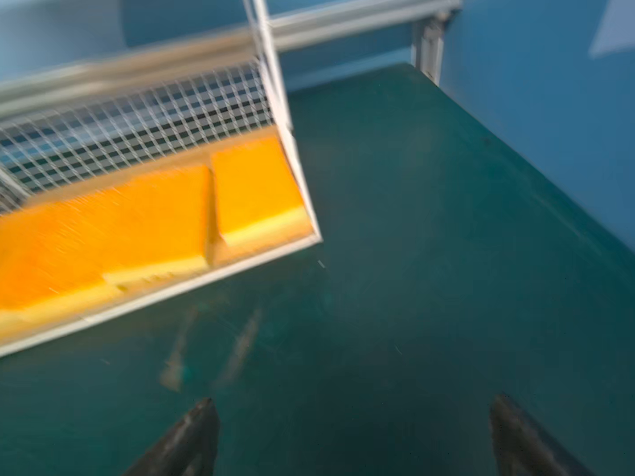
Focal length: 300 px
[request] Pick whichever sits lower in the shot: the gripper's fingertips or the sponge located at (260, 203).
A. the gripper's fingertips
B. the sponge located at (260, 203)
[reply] A.
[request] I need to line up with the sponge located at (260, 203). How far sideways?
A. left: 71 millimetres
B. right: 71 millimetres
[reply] A.
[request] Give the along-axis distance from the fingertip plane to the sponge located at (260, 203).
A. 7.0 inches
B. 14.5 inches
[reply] A.
